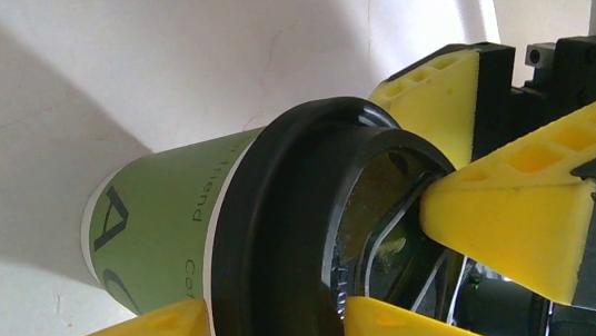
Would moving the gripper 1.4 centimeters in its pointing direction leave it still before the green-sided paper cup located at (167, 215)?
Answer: Yep.
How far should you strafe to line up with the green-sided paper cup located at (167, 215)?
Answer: Left: 0.029 meters.
